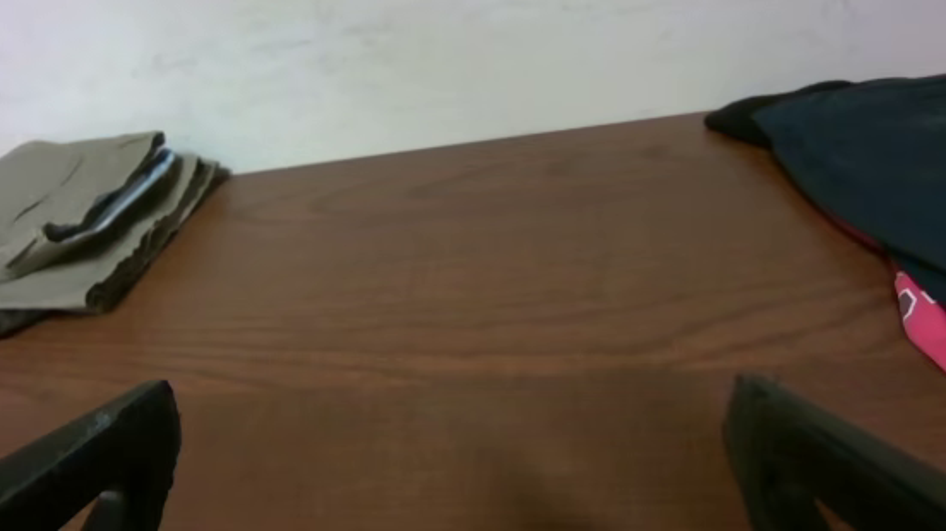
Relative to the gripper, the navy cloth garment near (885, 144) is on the right.
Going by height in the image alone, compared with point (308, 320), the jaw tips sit lower.
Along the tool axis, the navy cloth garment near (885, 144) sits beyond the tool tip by 301 millimetres.
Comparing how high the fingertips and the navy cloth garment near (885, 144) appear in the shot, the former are lower.
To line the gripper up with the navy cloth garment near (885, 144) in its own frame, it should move 302 millimetres right and 40 millimetres down.
